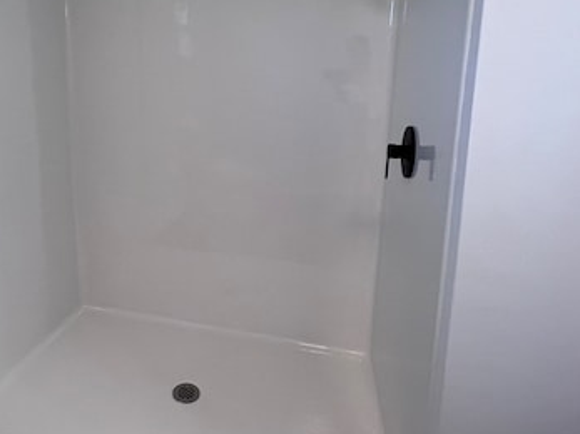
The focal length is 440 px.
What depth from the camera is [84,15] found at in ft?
5.48

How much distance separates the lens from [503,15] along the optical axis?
76 cm

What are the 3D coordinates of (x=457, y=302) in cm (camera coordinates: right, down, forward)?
(30, 15, 95)

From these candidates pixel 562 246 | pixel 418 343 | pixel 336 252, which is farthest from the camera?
pixel 336 252

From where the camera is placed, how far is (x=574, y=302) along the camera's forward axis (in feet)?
3.07

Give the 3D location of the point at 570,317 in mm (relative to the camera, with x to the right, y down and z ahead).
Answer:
(481, 165, 946)

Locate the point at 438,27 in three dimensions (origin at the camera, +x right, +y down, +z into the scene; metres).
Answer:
(0.33, -0.45, 1.04)

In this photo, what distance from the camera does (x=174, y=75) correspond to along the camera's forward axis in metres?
1.74

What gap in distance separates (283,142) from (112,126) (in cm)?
78

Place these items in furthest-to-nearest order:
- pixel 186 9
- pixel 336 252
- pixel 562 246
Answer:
pixel 336 252
pixel 186 9
pixel 562 246

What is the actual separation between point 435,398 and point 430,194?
42 cm

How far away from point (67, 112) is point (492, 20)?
67.5 inches

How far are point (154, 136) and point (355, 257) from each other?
1.00 m

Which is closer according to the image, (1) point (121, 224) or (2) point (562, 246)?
(2) point (562, 246)

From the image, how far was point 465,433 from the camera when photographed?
1.05 meters

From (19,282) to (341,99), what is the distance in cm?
150

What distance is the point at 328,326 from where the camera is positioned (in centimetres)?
208

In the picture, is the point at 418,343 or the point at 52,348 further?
the point at 52,348

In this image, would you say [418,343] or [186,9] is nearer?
[418,343]

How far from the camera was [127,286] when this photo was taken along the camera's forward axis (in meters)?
2.12

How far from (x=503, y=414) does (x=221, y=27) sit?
147 cm

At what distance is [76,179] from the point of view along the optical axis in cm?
194

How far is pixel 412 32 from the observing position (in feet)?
4.58
